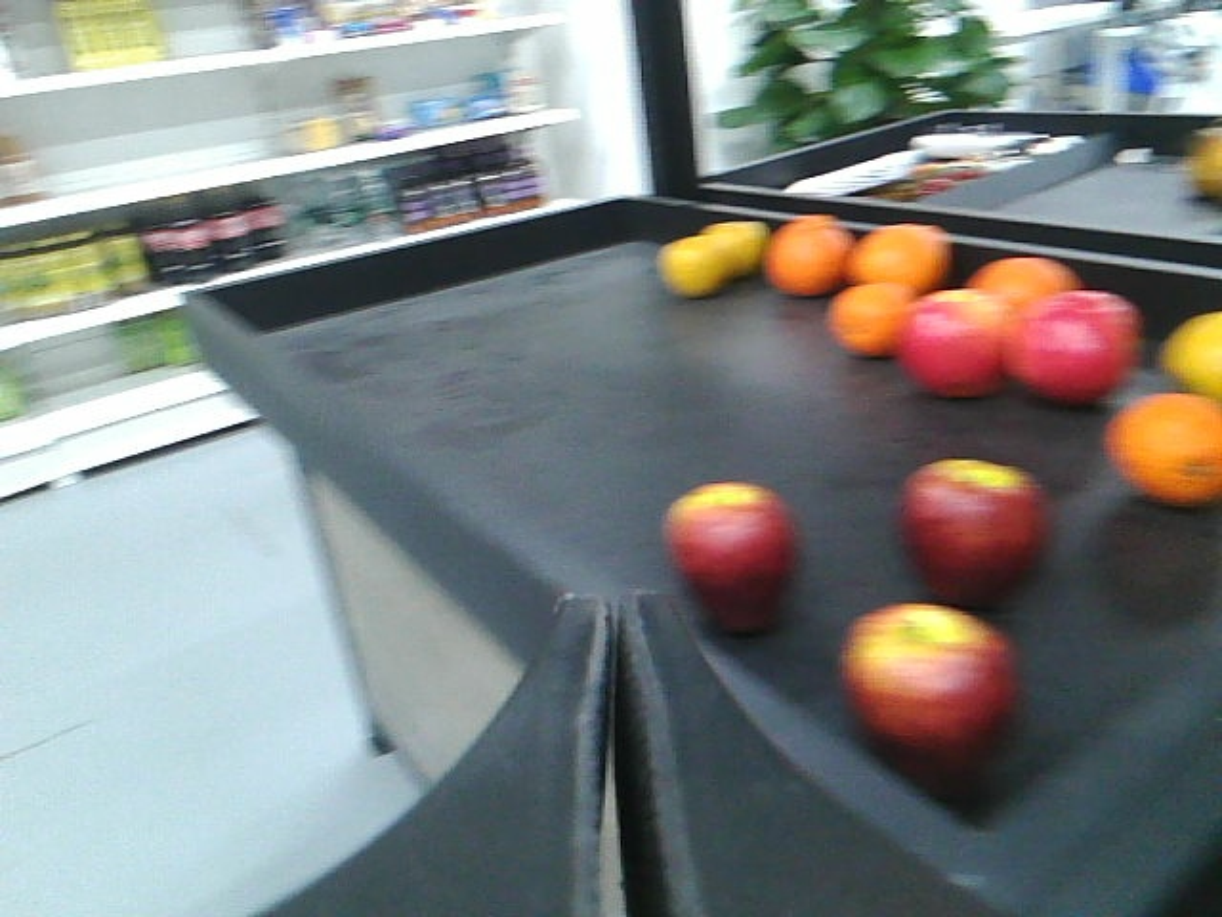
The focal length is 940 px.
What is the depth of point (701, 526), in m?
0.535
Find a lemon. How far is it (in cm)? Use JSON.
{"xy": [694, 268], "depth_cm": 118.7}
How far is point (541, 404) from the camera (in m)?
0.929
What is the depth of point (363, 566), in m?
1.162
